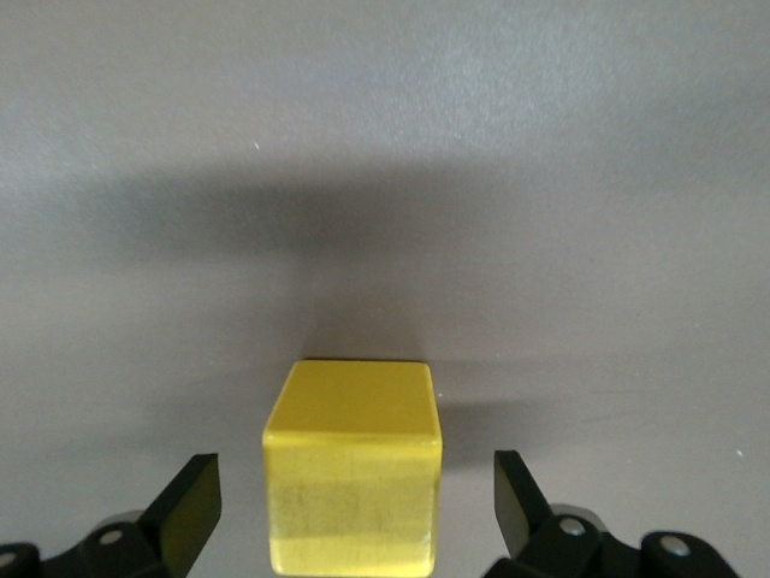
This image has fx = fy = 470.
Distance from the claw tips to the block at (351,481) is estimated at 41mm.
